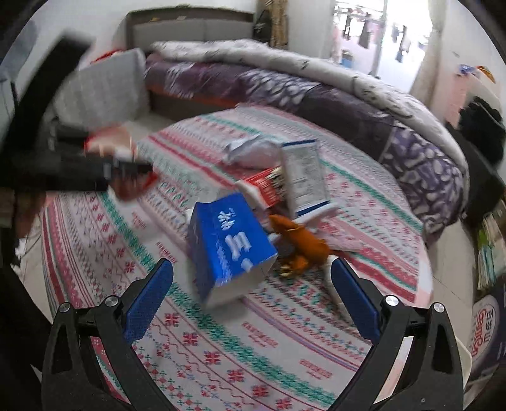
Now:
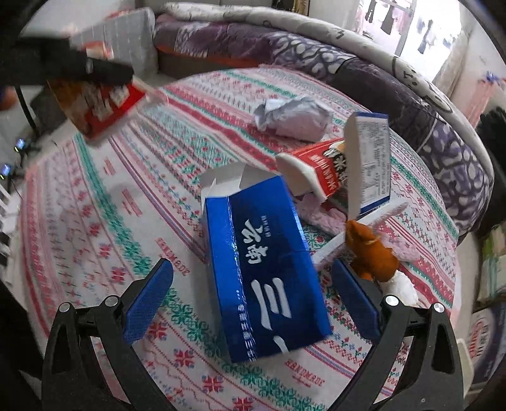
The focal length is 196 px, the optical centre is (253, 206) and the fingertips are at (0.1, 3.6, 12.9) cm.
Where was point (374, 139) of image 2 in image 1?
[303, 160]
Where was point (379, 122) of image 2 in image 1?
[308, 146]
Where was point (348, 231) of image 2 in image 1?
[272, 223]
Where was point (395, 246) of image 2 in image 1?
[333, 238]
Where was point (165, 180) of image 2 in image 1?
[161, 205]
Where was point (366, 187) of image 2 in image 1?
[299, 196]
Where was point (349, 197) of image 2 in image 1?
[289, 205]
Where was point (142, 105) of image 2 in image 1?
[141, 152]
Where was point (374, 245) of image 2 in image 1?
[297, 232]
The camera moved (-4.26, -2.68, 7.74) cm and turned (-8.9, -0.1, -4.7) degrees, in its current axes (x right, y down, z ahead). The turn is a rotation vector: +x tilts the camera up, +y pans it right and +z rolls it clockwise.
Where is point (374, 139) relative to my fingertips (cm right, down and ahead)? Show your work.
In image 1: (303, 160)
Lens distortion: too large to triangulate
Depth by eye ≈ 14.7 cm
Right of the camera ≈ 11.2 cm
Down from the camera ≈ -6.2 cm
From the fingertips = (right, down, depth) − fingertips = (11.2, -6.2, 14.7) − (0.1, 3.6, 12.9) = (11.1, -9.8, 1.8) cm
Would closing now pinch that exact spot? no
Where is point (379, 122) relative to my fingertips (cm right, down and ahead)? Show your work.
In image 1: (308, 146)
Lens distortion: too large to triangulate
Depth by eye ≈ 14.5 cm
Right of the camera ≈ 12.1 cm
Down from the camera ≈ -8.0 cm
From the fingertips = (right, down, depth) − fingertips = (12.1, -8.0, 14.5) − (0.1, 3.6, 12.9) = (12.0, -11.6, 1.6) cm
Would closing now pinch that exact spot? no
